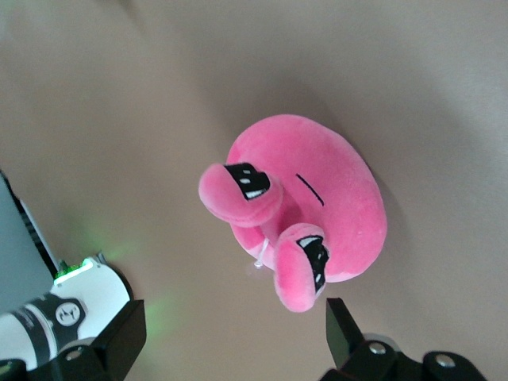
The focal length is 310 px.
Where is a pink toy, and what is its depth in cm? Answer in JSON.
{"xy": [297, 194], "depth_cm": 24.9}
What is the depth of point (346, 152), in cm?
29.3
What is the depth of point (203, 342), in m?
0.549
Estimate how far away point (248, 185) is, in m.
0.223
